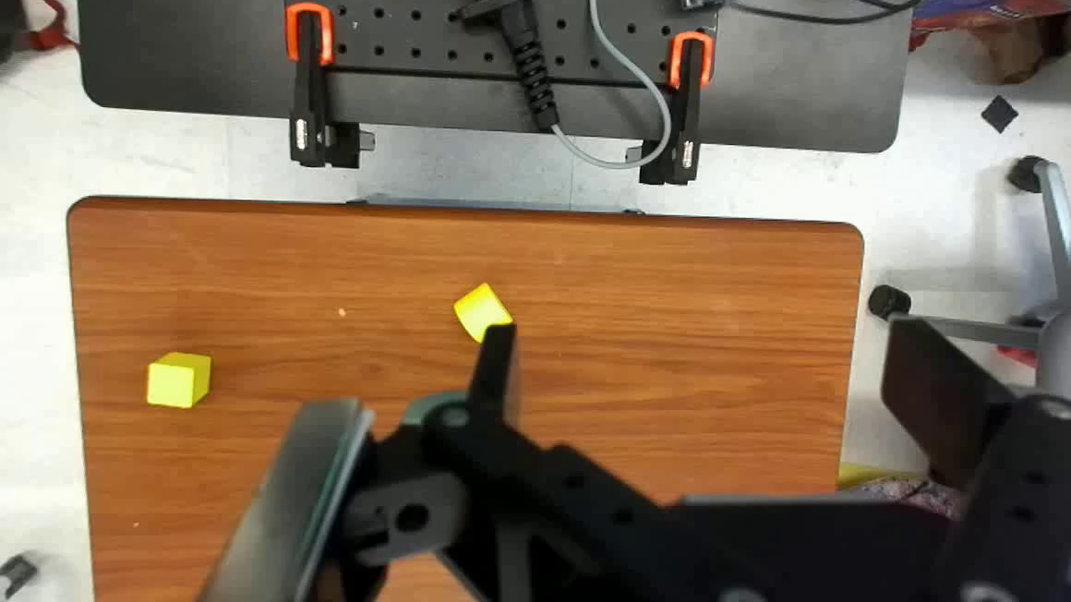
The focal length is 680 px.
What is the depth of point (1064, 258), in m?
1.311
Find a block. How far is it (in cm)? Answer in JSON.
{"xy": [486, 309], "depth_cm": 49.0}
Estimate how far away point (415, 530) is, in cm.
11.4
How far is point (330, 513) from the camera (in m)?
0.090
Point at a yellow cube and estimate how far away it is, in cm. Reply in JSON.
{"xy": [178, 372], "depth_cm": 46.2}
